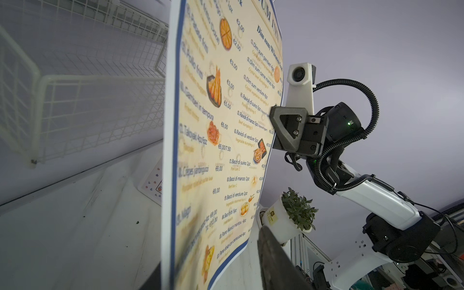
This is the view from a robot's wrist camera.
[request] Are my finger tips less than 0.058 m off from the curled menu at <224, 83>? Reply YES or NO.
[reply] NO
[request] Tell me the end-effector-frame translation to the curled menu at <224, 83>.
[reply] left 0.003 m / up 0.070 m / forward 0.066 m
